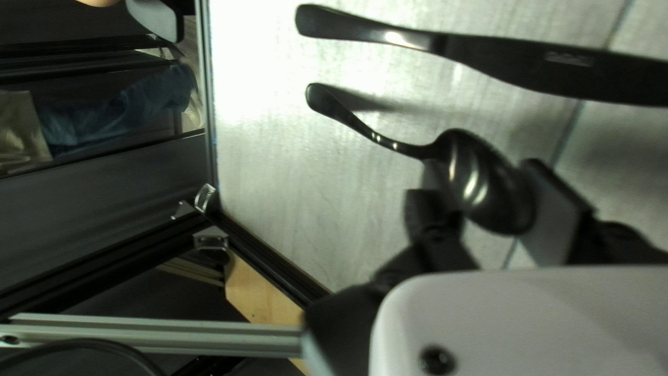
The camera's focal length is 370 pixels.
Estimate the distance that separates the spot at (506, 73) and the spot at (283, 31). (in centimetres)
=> 17.0 centimetres
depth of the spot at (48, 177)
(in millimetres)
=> 1111 millimetres
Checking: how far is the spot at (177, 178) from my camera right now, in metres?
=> 1.233 metres
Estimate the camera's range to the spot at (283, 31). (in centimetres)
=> 28.5 centimetres
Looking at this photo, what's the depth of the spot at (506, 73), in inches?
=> 7.3 inches
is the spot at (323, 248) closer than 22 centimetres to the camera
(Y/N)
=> N
